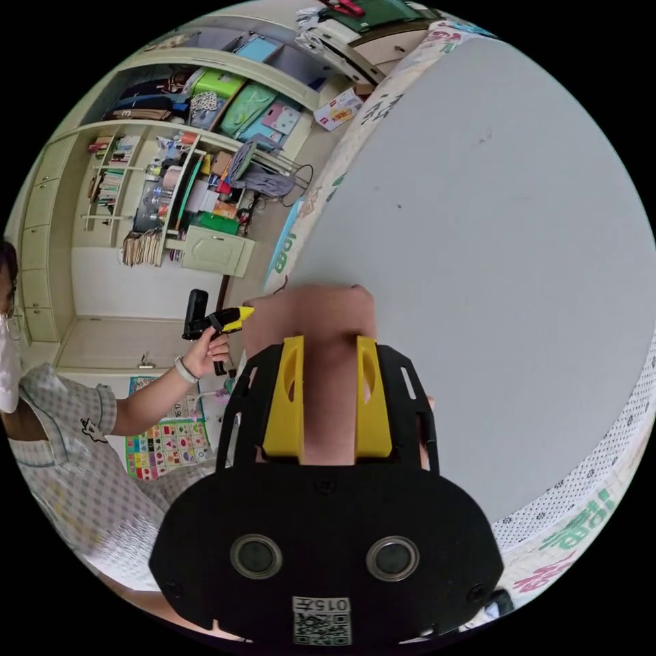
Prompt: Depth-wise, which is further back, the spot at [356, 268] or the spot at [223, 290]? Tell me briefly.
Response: Looks like the spot at [223, 290].

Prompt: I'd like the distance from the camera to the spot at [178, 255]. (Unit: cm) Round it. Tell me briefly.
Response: About 127 cm from the camera.

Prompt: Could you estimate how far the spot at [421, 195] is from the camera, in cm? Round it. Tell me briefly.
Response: Maybe 16 cm.

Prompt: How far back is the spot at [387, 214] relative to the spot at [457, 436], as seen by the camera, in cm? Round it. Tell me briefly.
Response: About 6 cm.

